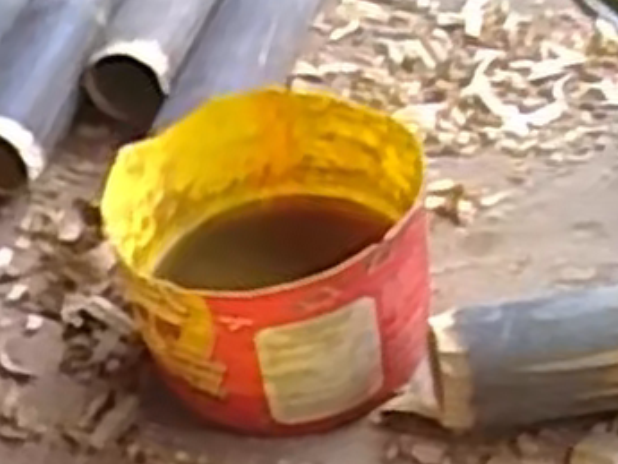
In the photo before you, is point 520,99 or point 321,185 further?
point 520,99

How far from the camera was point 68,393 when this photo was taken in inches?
26.29

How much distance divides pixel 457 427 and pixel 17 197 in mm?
317

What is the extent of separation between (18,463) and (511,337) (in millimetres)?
249

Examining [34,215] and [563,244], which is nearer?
[563,244]

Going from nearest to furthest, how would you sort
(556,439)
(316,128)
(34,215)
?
(556,439), (316,128), (34,215)

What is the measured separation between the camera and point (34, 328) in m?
0.71

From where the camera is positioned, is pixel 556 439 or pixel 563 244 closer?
pixel 556 439

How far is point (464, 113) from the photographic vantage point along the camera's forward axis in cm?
79.0

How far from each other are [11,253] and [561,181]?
12.25 inches

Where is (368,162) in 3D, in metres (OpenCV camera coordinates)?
(0.030, -0.036, 0.679)

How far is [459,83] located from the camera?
812 millimetres

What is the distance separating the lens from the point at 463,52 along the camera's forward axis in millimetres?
834

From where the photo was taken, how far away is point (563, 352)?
572mm

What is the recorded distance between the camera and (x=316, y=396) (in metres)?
0.62

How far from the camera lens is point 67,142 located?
0.85 m

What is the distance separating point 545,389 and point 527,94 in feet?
0.87

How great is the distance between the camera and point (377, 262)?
57.6cm

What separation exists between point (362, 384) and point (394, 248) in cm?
8.1

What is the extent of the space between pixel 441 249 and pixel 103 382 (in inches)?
7.44

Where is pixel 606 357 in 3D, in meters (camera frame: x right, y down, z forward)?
(0.130, 0.055, 0.569)

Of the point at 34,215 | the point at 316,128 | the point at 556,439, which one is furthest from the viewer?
the point at 34,215

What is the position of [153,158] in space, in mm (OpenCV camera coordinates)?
(-76, -36, 663)
